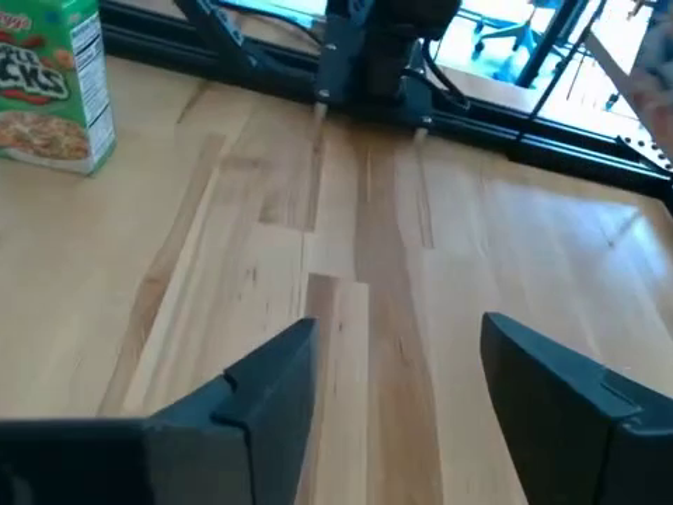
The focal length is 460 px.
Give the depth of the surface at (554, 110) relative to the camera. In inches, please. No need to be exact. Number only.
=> 22
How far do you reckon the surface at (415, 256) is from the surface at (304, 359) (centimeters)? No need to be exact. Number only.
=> 29
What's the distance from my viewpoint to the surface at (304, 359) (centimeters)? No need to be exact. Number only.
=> 9
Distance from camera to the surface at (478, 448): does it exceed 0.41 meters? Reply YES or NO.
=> NO
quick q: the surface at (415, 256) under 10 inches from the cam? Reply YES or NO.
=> NO
